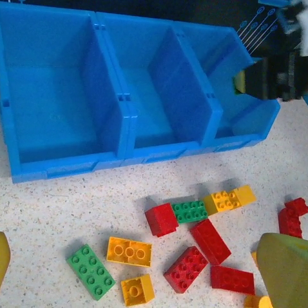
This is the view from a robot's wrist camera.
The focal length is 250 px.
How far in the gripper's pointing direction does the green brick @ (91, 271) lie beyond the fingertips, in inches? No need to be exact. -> About 6 in, forward only.
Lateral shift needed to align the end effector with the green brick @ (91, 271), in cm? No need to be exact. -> Roughly 5 cm left.
